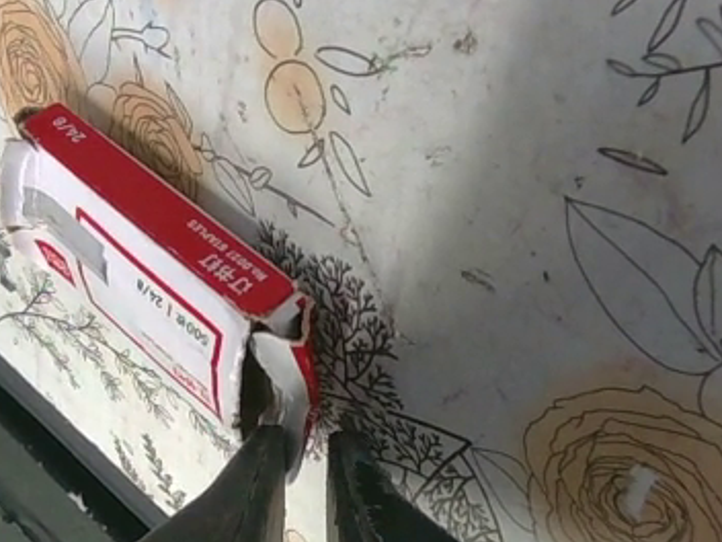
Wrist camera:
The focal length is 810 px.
**Pixel <544, 401> is how far from the camera? Use a full sentence.**
The picture puts pixel <544, 401> at a depth of 114 millimetres.

**Pixel <66, 448> is how far from the camera? Use a full sentence.**
The picture puts pixel <66, 448> at a depth of 271 millimetres.

**Pixel <382, 15> is how far from the camera? Use a full sentence.**
The picture puts pixel <382, 15> at a depth of 107 millimetres.

**Pixel <107, 74> is how far from the camera? Use a full sentence.**
The picture puts pixel <107, 74> at a depth of 154 millimetres.

